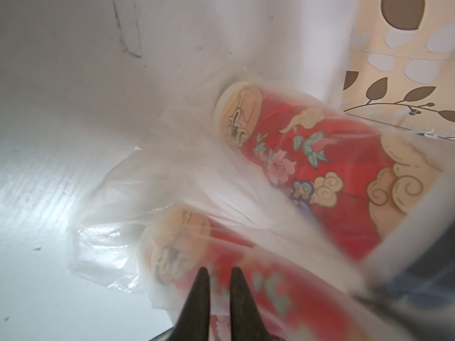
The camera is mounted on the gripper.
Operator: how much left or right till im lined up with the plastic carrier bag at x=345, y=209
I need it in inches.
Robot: right: 2.6 inches
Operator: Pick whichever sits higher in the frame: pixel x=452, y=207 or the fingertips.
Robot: pixel x=452, y=207
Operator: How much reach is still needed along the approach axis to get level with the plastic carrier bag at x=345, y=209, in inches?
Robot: 0.7 inches
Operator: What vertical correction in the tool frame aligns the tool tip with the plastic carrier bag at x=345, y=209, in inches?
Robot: up: 1.0 inches
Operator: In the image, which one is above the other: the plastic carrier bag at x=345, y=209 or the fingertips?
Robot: the plastic carrier bag at x=345, y=209
